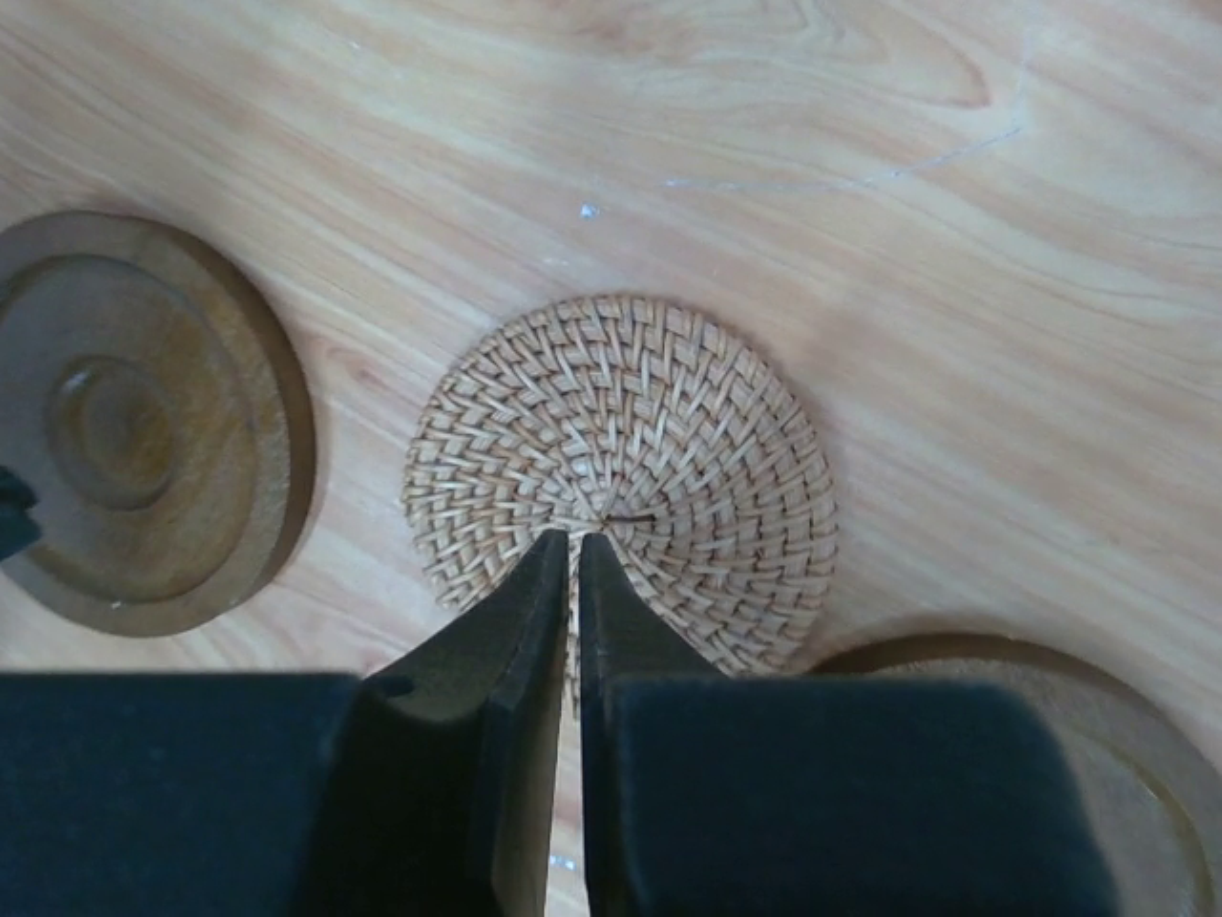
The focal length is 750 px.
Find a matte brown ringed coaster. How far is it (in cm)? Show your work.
Position in the image: (159, 421)
Opposite edges: (157, 224), (157, 635)
Size in pixels = 635 − 224 = 411 px
Physical size ≈ 10.6 cm
Distance from the camera = focal length × physical size ÷ size in pixels = 750 × 10.6 ÷ 411 = 19.3 cm
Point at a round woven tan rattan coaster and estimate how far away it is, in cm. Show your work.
Position in the image: (613, 415)
Opposite edges: (421, 422), (830, 518)
Size in pixels = √((830 − 421)² + (518 − 422)²) = 420 px
Physical size ≈ 9.5 cm
Distance from the camera = focal length × physical size ÷ size in pixels = 750 × 9.5 ÷ 420 = 17.0 cm
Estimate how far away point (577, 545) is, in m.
0.17
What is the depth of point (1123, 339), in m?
0.14
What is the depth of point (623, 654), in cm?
8.5
